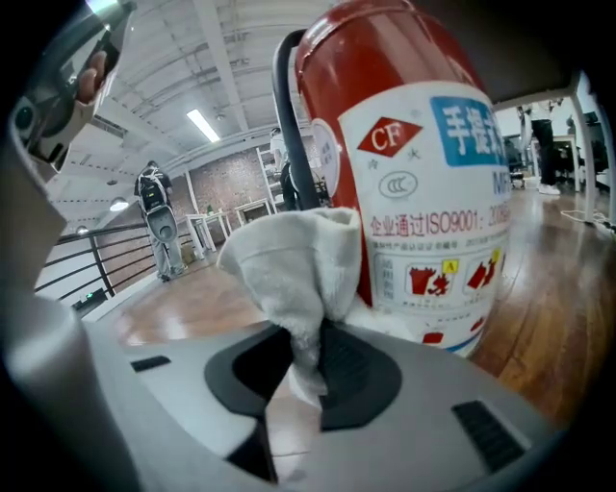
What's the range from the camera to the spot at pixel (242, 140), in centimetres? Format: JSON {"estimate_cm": 349}
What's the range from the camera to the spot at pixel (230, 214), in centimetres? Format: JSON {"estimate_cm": 388}
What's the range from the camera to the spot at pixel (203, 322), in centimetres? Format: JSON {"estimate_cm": 47}
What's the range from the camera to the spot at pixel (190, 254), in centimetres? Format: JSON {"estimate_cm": 247}
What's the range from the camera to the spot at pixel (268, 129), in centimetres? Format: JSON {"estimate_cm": 331}
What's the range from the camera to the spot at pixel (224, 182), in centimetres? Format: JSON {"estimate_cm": 369}
